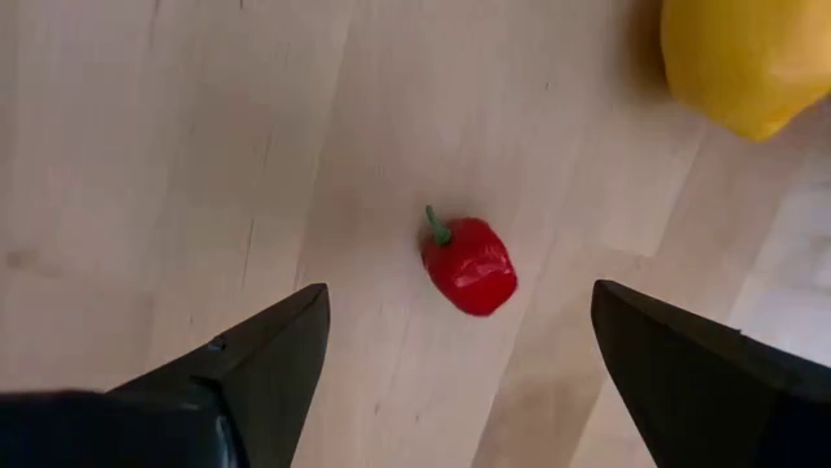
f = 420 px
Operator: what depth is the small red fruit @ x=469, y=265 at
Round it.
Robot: 15 cm
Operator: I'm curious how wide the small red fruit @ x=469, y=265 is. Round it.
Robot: 3 cm
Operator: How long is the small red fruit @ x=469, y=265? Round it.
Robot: 4 cm
